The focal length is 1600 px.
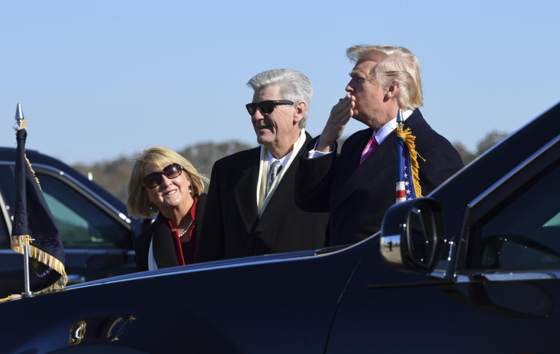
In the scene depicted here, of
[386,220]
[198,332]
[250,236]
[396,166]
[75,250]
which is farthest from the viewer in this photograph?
[75,250]

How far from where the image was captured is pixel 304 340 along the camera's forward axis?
14.3ft

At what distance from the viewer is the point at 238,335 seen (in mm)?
4547

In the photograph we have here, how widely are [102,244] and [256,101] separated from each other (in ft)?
11.6

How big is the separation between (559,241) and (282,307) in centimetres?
86

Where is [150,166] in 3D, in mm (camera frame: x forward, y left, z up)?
(10023, 811, 68)

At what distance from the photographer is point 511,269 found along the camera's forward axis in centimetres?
396

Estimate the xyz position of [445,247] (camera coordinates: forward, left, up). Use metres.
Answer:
(4.06, -0.42, -0.18)

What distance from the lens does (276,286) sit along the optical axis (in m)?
4.66

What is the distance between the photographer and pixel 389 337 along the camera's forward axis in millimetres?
4125

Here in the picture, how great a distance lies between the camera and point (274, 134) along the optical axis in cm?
923

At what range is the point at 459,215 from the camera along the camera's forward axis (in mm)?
4141

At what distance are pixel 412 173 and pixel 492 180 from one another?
7.84ft

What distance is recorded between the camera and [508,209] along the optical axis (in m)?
4.05

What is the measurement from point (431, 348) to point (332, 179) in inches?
138

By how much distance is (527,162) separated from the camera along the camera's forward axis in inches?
159

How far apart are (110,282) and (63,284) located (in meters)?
3.00

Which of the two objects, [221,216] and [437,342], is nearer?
[437,342]

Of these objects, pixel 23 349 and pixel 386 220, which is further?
pixel 23 349

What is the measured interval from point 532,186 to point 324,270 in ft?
2.53

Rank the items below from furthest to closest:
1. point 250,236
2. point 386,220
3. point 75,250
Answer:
1. point 75,250
2. point 250,236
3. point 386,220

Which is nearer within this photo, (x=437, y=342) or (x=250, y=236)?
(x=437, y=342)

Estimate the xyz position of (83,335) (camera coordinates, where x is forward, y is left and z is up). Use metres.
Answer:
(5.11, 0.63, -0.51)
